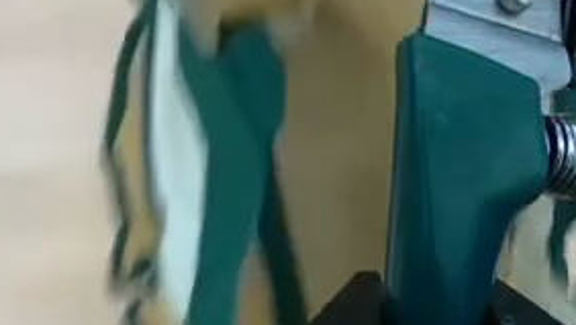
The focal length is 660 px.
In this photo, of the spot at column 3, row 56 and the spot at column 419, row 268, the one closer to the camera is the spot at column 419, row 268.
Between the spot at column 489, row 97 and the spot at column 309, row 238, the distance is 218 mm.
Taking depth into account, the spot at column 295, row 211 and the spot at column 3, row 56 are 138 mm apart.
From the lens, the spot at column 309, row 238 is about 304 mm away.
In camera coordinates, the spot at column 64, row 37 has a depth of 293 mm.
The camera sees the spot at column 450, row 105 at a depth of 91 mm.
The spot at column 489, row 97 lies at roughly 92 mm from the camera.
